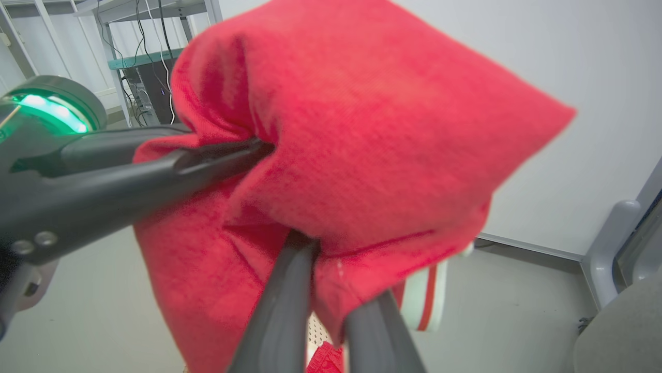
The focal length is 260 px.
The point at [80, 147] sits 3.5 inches from the camera.
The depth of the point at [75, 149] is 3.5 inches.
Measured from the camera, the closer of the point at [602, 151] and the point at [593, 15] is the point at [593, 15].
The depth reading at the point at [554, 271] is 24.2 inches.
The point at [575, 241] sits 21.5 inches from the camera.
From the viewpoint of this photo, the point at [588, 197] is 19.3 inches away.
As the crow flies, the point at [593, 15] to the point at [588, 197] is 13.3 inches.
